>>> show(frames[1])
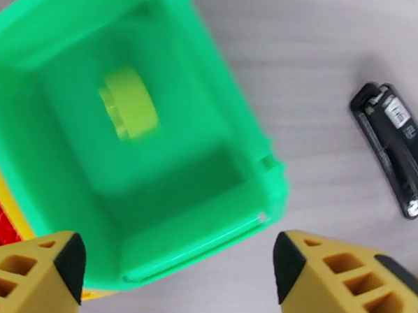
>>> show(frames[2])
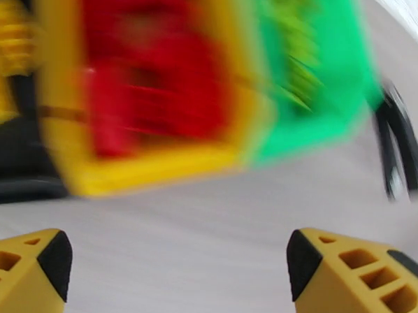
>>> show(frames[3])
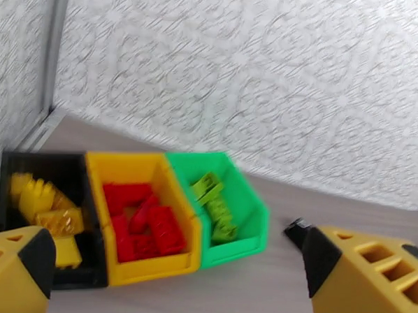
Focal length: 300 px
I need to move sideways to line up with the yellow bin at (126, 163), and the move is 61 millimetres to the left.
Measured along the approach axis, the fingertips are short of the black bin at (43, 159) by 239 millimetres.
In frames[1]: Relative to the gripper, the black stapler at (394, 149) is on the right.
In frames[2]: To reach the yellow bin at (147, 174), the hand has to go left.
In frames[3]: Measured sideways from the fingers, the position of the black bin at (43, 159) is 168 millimetres to the left.
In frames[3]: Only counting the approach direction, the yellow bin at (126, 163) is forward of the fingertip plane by 283 millimetres.
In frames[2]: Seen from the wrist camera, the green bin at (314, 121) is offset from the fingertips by 123 millimetres to the right.
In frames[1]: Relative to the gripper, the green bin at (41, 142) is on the left.
